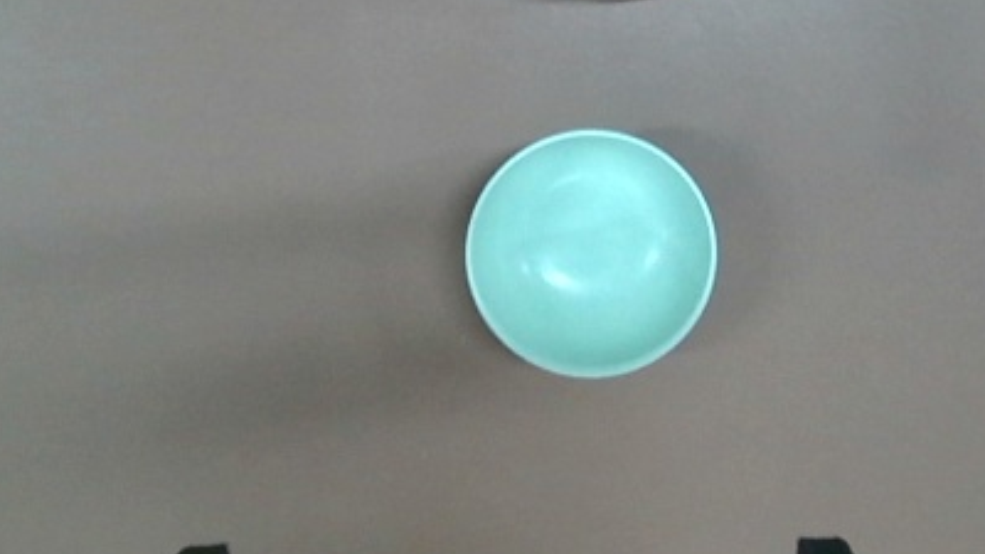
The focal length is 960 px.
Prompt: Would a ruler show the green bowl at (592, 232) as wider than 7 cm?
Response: Yes

